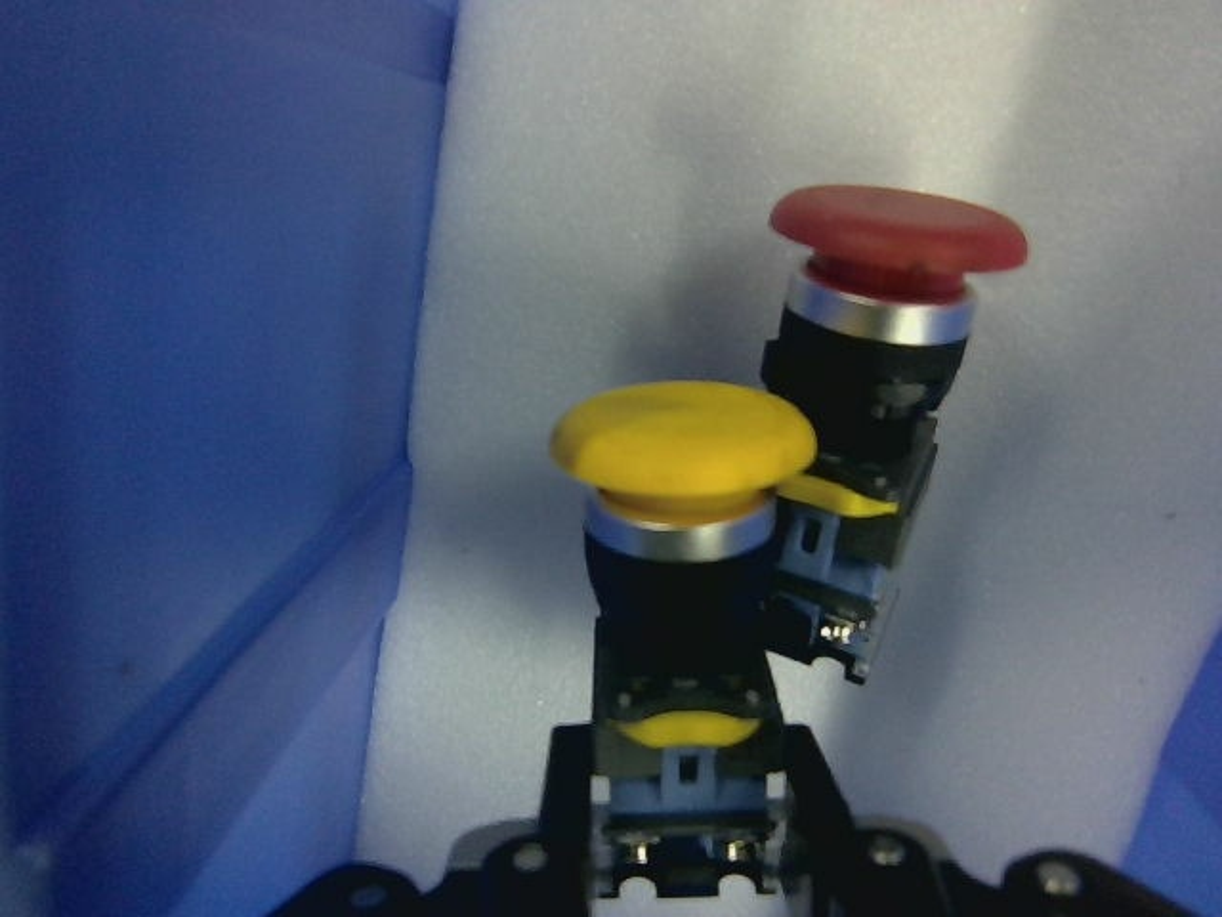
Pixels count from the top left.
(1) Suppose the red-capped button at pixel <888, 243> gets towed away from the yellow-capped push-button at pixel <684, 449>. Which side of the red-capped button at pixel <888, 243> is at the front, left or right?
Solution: Right
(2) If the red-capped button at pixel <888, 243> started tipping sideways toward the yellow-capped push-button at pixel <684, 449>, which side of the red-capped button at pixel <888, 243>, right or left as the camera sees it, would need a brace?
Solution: Left
